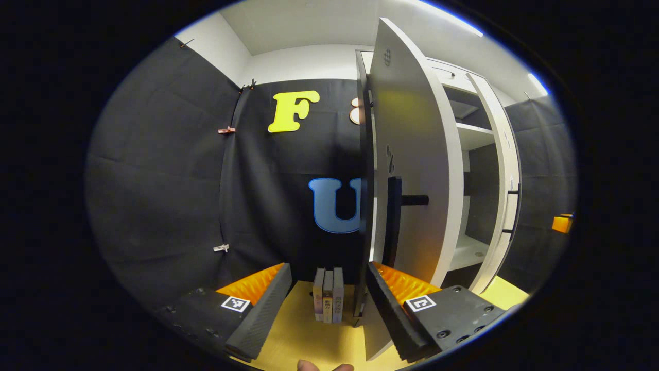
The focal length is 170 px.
Point x=350, y=223 sits 849 mm from the camera.
Point x=285, y=196 sits 850 mm from the camera.
Point x=320, y=171 sits 854 mm from the camera.
Point x=222, y=229 sits 733 mm from the camera.
Point x=206, y=98 sits 541 mm from the camera.
Point x=250, y=283 sits 93 mm from the camera.
The actual distance between point x=206, y=98 and point x=349, y=139 is close to 835 mm.
From where the picture was taken, point x=349, y=139 is about 852 mm away.
